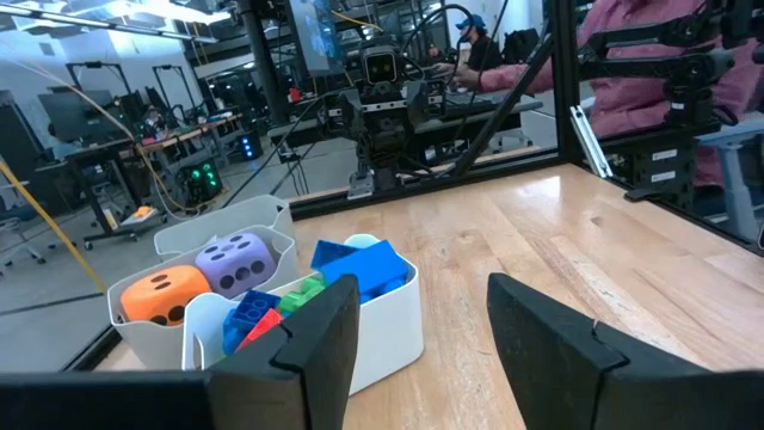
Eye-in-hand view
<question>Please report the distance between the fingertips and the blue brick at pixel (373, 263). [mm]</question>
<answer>218</answer>
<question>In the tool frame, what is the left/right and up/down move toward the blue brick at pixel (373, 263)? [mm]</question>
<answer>left 21 / down 91</answer>
